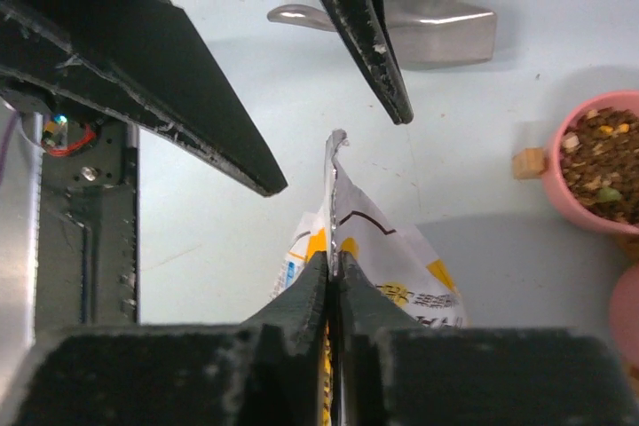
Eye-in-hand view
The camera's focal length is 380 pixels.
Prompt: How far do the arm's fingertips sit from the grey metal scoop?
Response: 0.343 m

